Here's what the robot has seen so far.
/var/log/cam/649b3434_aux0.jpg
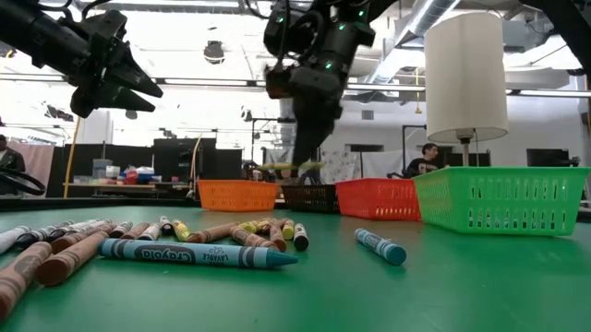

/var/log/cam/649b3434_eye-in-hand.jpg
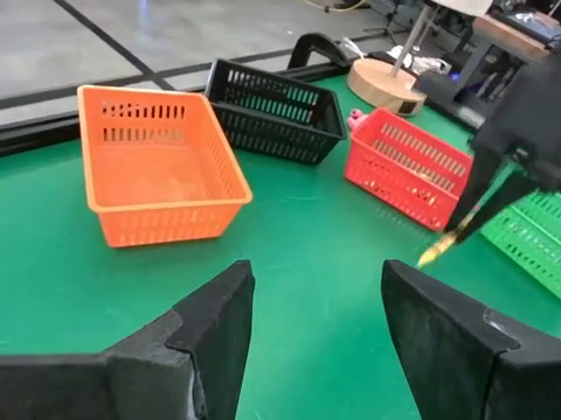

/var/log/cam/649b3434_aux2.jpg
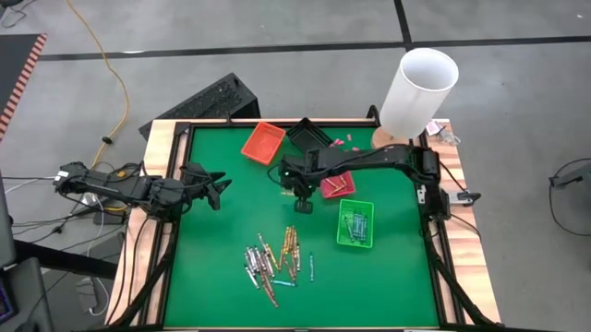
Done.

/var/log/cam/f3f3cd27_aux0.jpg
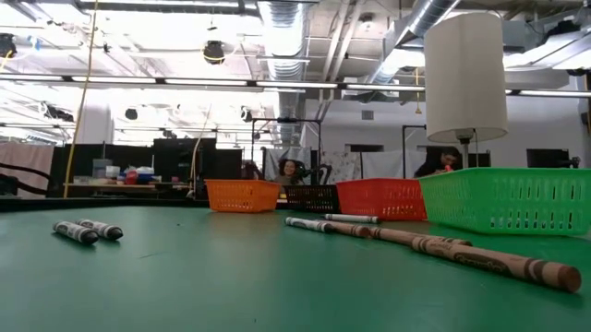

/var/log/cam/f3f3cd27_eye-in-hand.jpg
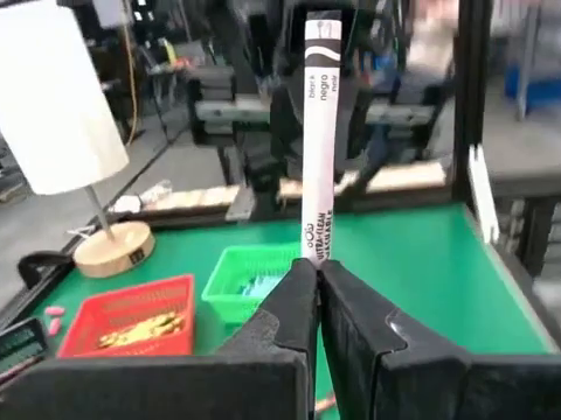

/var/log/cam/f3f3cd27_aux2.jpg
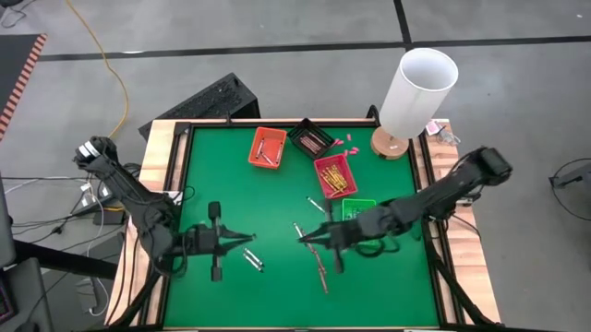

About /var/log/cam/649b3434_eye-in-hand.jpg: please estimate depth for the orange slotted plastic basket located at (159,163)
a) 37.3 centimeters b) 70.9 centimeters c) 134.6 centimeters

a

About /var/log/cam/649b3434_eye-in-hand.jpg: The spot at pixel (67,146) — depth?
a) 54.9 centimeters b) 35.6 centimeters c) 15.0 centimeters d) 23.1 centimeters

b

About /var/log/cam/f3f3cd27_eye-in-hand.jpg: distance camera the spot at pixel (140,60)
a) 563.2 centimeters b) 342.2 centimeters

b

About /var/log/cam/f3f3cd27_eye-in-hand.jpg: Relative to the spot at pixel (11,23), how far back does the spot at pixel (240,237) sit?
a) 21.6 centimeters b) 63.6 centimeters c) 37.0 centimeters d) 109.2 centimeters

a

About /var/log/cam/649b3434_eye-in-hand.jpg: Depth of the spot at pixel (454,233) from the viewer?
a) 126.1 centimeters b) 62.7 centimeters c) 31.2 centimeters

c

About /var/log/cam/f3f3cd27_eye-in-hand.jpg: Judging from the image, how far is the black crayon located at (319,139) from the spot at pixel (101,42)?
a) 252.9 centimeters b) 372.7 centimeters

b

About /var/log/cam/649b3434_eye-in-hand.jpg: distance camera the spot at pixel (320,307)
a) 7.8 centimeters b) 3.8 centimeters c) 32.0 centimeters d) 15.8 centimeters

c

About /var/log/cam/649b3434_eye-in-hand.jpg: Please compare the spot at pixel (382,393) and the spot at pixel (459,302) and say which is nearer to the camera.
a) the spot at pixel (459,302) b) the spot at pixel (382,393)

a

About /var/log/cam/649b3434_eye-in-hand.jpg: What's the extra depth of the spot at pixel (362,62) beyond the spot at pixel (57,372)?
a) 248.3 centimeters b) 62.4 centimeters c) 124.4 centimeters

b

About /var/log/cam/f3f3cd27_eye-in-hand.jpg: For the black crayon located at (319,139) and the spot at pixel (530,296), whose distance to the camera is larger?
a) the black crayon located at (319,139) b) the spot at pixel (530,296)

b

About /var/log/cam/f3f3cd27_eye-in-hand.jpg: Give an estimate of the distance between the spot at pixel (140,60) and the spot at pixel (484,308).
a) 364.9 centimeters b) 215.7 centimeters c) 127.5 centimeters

a

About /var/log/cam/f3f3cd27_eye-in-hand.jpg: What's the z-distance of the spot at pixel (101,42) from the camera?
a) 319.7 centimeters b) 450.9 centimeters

a

